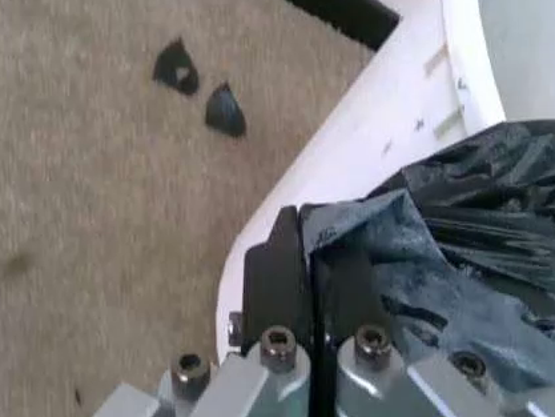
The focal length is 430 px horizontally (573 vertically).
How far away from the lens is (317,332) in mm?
101

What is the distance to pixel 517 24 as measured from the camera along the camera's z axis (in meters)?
0.30

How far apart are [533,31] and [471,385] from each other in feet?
0.94

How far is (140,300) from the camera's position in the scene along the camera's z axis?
1.096 feet

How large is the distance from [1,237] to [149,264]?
0.11 meters

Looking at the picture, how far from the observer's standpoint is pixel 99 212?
337mm

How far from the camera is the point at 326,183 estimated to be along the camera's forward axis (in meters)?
0.23

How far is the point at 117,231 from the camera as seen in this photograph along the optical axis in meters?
0.34

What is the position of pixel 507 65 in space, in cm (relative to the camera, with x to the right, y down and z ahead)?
(16.3, -7.5, 31.5)

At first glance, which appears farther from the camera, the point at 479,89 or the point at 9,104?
the point at 9,104

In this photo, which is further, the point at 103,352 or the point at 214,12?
the point at 214,12

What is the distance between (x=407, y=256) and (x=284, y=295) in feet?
0.13

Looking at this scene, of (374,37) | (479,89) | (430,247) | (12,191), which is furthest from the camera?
(374,37)

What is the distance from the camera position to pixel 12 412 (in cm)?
26.5

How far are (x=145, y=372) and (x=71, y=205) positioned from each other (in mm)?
112

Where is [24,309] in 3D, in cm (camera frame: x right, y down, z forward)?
(-17.3, 5.2, 28.6)

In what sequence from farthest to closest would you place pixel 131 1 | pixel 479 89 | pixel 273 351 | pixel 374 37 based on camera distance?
pixel 374 37, pixel 131 1, pixel 479 89, pixel 273 351

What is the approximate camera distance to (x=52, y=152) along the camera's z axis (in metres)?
0.33

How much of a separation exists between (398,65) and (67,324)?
0.25 metres

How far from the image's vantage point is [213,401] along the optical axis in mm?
74

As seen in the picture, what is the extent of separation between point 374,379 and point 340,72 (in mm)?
512

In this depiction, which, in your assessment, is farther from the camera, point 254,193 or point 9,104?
point 254,193

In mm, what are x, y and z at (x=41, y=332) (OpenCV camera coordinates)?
(-162, 64, 288)
